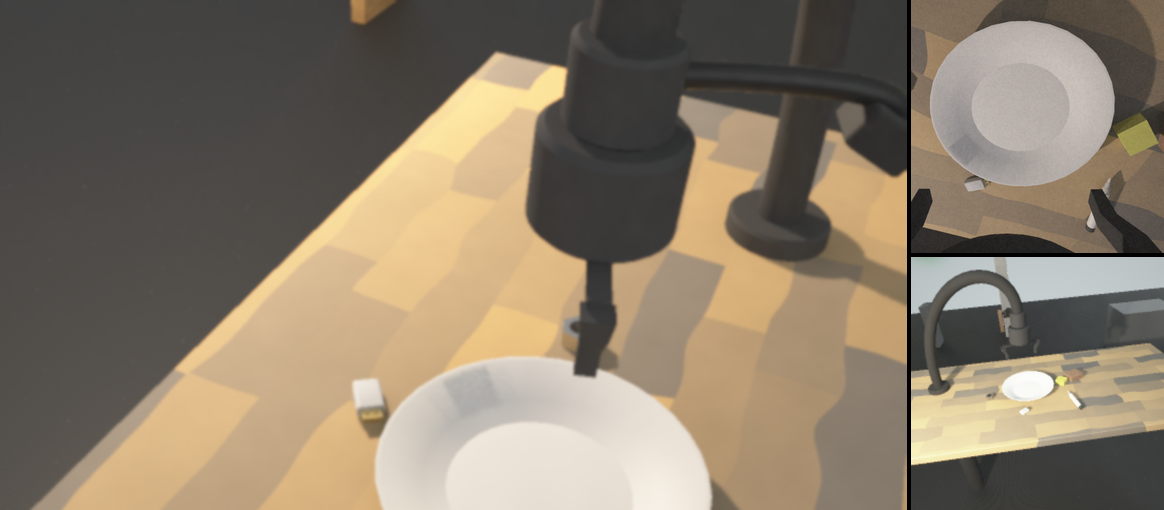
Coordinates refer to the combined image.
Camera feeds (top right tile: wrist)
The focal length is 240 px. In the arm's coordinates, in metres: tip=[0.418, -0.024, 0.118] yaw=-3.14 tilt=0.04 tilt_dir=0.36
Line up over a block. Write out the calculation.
Block: pixel (1135, 134)
Spot straight below the gripper: (1014, 103)
Gap right in the picture ≈ 0.144 m
Gap up in the picture ≈ -0.032 m
Picture right, in the arm's axes = (cos(yaw), sin(yaw)) = (cos(-3.14), sin(-3.14)) = (-1.000, -0.002)
Picture up, in the arm's axes = (-sin(yaw), cos(yaw)) = (0.002, -1.000)
Move = gap right × picture right + gap up × picture up = 0.144 × (-1.000, -0.002) + (-0.032) × (0.002, -1.000) = (-0.144, 0.032) m
New position = tip + move = (0.418, -0.024) + (-0.144, 0.032) = (0.274, 0.008) m
Length of the move = √((-0.144)² + 0.032²) = 0.148 m
Lined up before the move (within 0.02 m)? 0.148 ≥ 0.02, so no
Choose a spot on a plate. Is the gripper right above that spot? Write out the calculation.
Plate: pixel (1022, 103)
Spot straight below the gripper: (1014, 103)
Gap right in the picture ≈ 0.009 m
Gap up in the picture ≈ 0.000 m
Picture right, in the arm's axes = (cos(yaw), sin(yaw)) = (cos(-3.14), sin(-3.14)) = (-1.000, -0.002)
Picture up, in the arm's axes = (-sin(yaw), cos(yaw)) = (0.002, -1.000)
Move = gap right × picture right + gap up × picture up = 0.009 × (-1.000, -0.002) + 0.000 × (0.002, -1.000) = (-0.009, 0.000) m
New position = tip + move = (0.418, -0.024) + (-0.009, 0.000) = (0.409, -0.024) m
Length of the move = √((-0.009)² + 0.000²) = 0.009 m
Lined up (within 0.02 m)? 0.009 < 0.02, so yes
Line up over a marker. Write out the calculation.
Marker: pixel (1090, 220)
Spot straight below the gripper: (1014, 103)
Gap right in the picture ≈ 0.121 m
Gap up in the picture ≈ -0.196 m
Picture right, in the arm's axes = (cos(yaw), sin(yaw)) = (cos(-3.14), sin(-3.14)) = (-1.000, -0.002)
Picture up, in the arm's axes = (-sin(yaw), cos(yaw)) = (0.002, -1.000)
Move = gap right × picture right + gap up × picture up = 0.121 × (-1.000, -0.002) + (-0.196) × (0.002, -1.000) = (-0.121, 0.196) m
New position = tip + move = (0.418, -0.024) + (-0.121, 0.196) = (0.297, 0.172) m
Length of the move = √((-0.121)² + 0.196²) = 0.230 m
Lined up before the move (within 0.02 m)? 0.230 ≥ 0.02, so no
